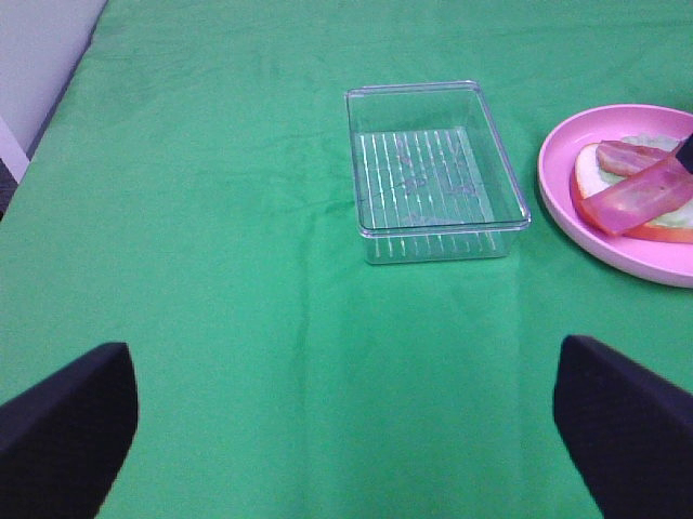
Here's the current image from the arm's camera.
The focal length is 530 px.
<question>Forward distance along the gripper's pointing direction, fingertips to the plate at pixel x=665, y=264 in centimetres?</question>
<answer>29.4 centimetres forward.</answer>
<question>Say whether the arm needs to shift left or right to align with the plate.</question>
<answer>Should be right.</answer>
